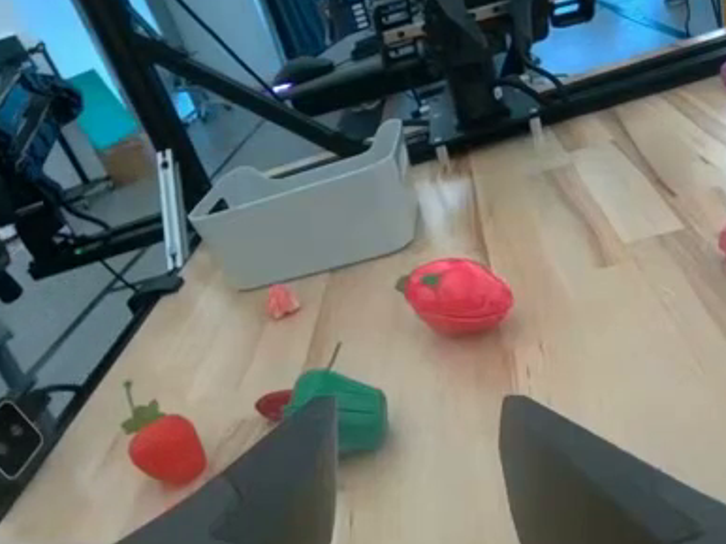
<question>Would shoving the red strawberry seen at (168, 454) leftward bring it closer to the middle of the picture?</question>
<answer>no</answer>
<question>Between the claim that the red strawberry seen at (168, 454) is further left than the red fruit seen at (459, 298) and the claim that the red fruit seen at (459, 298) is further left than the red strawberry seen at (168, 454), which is correct, the first claim or the second claim?</question>
<answer>the first claim</answer>
